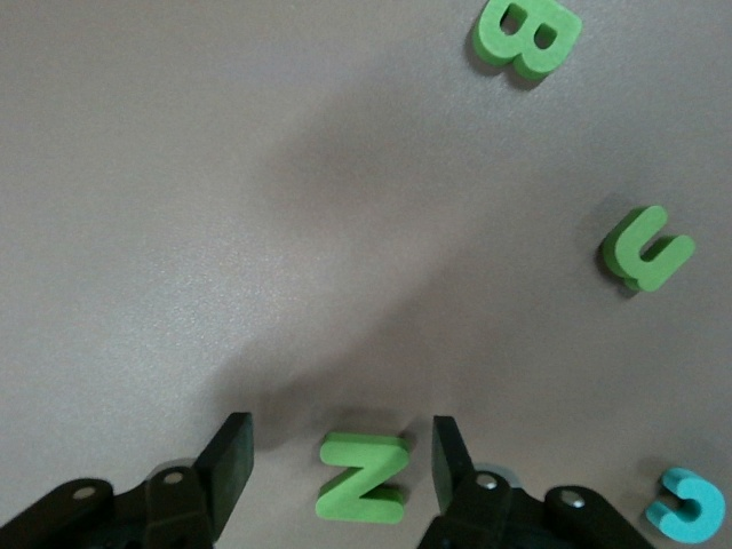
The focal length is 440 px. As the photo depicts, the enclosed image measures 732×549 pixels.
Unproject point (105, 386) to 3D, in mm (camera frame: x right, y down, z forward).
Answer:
(-95, 38, 158)

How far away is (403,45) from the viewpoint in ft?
0.492

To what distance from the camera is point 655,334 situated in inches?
6.38

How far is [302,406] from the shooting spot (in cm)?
16.1

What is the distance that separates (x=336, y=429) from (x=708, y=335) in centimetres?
14.2

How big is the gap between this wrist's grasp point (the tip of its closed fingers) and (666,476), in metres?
0.123

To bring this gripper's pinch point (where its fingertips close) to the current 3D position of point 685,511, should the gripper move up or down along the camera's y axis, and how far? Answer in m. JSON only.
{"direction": "down", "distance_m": 0.025}

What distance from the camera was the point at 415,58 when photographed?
15.1 centimetres

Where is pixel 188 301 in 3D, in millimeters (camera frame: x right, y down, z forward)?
(-64, 8, 156)

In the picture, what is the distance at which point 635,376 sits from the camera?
16.3 centimetres

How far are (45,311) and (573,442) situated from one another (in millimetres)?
198

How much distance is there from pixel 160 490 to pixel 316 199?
0.321ft

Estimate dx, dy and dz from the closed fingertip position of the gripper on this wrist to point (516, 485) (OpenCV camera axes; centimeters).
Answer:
(6.5, 1.5, 0.1)

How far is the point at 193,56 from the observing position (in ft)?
0.487

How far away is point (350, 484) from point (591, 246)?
0.121 metres

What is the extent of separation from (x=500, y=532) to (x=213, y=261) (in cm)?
11.9

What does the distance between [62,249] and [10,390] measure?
0.054 meters

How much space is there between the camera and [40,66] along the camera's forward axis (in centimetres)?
14.7

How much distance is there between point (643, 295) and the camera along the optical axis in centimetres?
16.1

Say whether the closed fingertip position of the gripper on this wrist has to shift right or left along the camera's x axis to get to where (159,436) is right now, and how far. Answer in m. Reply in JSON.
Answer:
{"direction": "left", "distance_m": 0.066}

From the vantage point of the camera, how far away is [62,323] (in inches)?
6.12

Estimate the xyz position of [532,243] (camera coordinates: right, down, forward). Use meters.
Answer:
(0.058, -0.013, 0.158)
